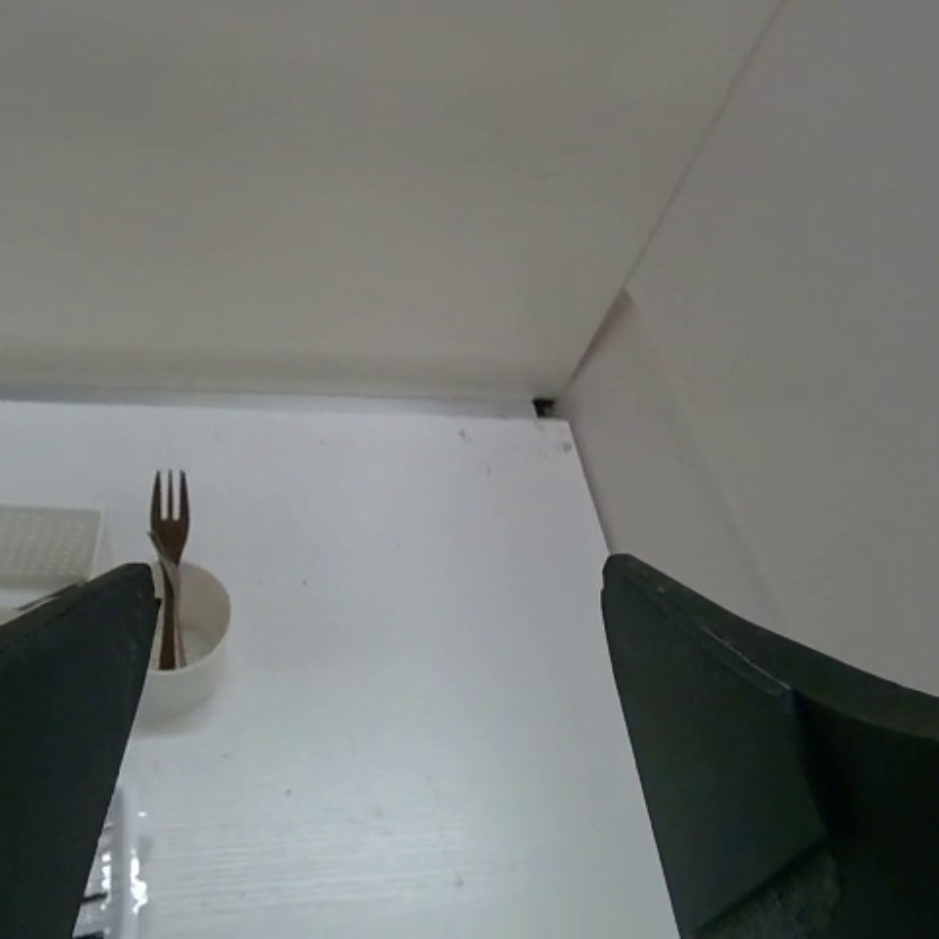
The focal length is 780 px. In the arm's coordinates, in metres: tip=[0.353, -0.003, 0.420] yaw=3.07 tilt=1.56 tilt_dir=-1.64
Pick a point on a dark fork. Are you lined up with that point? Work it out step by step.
Dark fork: pixel (173, 523)
Going straight down, the gripper lands at: (264, 931)
Error right in the image ≈ -0.083 m
Error up in the image ≈ 0.200 m
Image right, in the arm's axes = (cos(yaw), sin(yaw)) = (cos(3.07), sin(3.07)) = (-0.997, 0.072)
Image up, in the arm's axes = (-sin(yaw), cos(yaw)) = (-0.072, -0.997)
Move = error right * image right + error up * image up = -0.083 * (-0.997, 0.072) + 0.200 * (-0.072, -0.997) = (0.068, -0.205) m
Goal = tip + move = (0.353, -0.003) + (0.068, -0.205) = (0.421, -0.208) m
Length of the move = sqrt(0.068^2 + (-0.205)^2) = 0.216 m
Lined up (within 0.02 m)? 0.216 >= 0.02, so no
